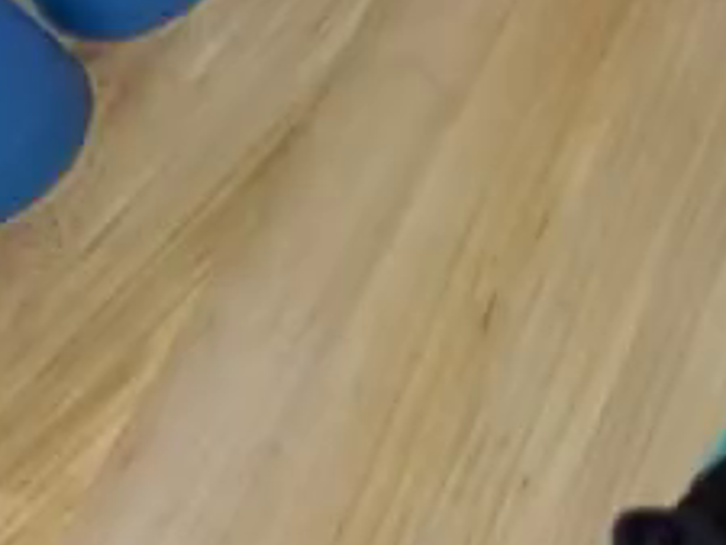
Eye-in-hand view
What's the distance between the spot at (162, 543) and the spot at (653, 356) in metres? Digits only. 0.13
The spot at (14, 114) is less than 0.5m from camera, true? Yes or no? yes
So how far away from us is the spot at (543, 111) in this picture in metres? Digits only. 0.34
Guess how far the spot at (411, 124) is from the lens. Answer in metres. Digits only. 0.35
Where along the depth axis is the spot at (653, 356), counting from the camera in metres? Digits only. 0.29
